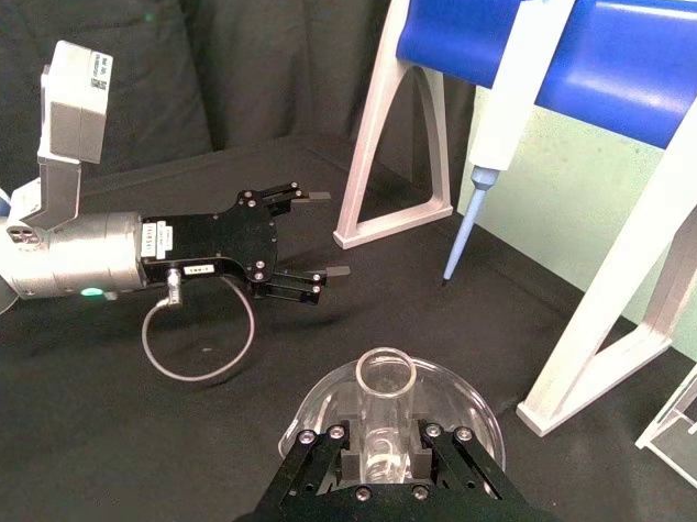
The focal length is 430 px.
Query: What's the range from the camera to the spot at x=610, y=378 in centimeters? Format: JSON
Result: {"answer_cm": 34.7}
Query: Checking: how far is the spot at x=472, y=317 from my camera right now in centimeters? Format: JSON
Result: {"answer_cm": 42.5}
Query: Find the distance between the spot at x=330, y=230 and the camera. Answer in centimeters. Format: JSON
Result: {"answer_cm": 54.3}
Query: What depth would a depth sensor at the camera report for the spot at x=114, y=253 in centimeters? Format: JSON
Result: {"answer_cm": 29.2}
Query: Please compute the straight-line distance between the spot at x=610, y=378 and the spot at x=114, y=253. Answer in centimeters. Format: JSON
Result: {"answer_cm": 38.8}
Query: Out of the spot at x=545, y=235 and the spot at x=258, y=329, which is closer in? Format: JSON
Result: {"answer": "spot at x=258, y=329"}
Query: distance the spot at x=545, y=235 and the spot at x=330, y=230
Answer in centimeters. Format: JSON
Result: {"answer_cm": 48.4}
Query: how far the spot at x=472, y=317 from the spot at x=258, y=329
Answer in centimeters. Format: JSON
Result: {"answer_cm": 20.7}
